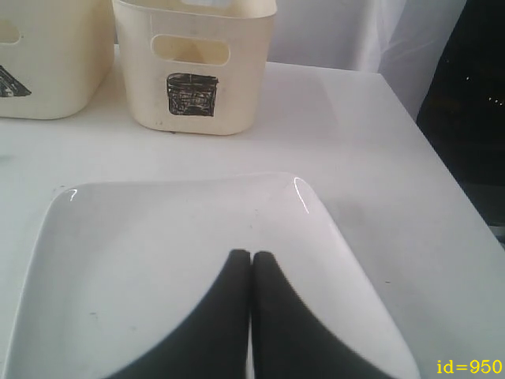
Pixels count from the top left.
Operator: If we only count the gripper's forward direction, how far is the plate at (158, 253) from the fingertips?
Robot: The approach-axis offset between the TCP and the plate at (158, 253) is 19.2 centimetres.
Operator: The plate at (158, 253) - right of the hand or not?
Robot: No
